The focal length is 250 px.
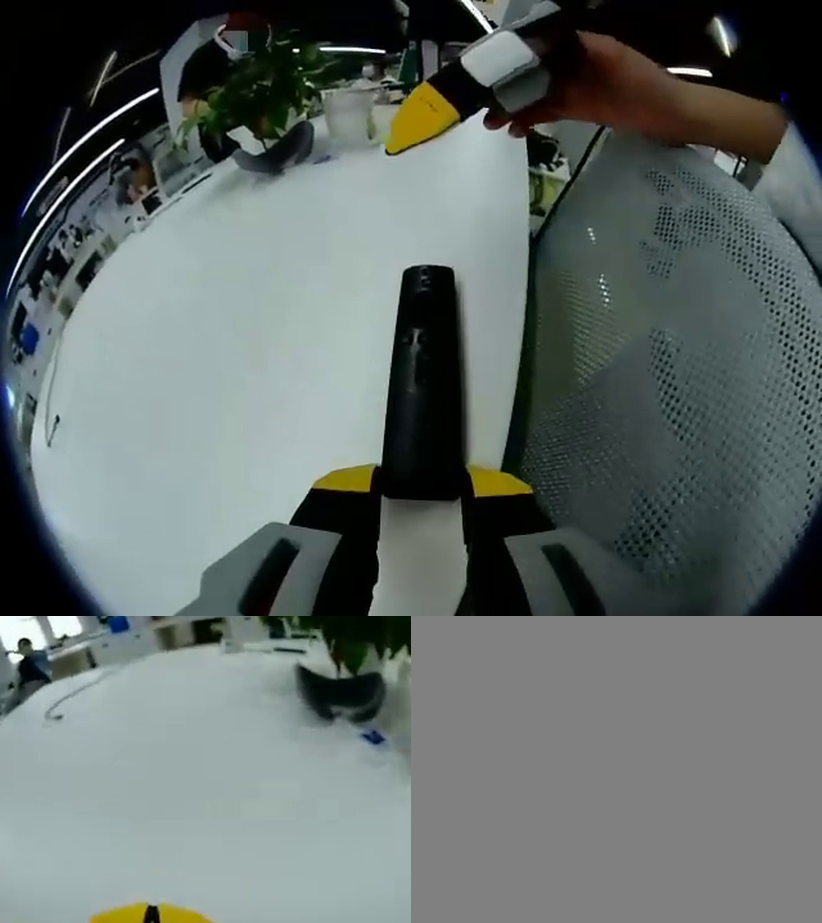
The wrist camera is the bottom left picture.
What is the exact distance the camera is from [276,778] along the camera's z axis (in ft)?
1.052

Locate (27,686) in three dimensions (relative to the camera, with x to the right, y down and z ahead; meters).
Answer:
(-1.822, -0.932, 2.056)

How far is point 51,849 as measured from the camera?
0.269 metres

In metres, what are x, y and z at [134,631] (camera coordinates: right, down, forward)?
(-0.666, -1.469, 2.293)

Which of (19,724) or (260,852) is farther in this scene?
(19,724)

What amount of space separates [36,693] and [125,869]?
1191 mm

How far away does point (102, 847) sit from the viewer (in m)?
0.266

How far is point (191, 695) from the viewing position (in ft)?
1.878

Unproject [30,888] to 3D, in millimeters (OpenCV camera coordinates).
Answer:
(-202, 143, 221)

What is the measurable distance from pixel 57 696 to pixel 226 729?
2.489 feet

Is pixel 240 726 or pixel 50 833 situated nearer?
pixel 50 833

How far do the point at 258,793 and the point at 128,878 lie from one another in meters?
0.180

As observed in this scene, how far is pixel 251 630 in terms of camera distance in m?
2.257

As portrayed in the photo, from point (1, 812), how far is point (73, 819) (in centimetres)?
18.5

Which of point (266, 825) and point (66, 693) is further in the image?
point (66, 693)

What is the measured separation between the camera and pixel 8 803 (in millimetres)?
353

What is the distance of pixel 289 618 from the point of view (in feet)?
1.462

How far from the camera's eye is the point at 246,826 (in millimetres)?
269

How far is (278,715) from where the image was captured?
441 millimetres

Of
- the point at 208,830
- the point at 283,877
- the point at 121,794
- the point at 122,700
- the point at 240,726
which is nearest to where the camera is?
the point at 283,877

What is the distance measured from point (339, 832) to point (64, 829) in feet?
1.118

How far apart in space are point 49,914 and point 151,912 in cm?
19.8

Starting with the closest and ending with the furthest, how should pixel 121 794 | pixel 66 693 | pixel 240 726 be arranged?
pixel 121 794
pixel 240 726
pixel 66 693
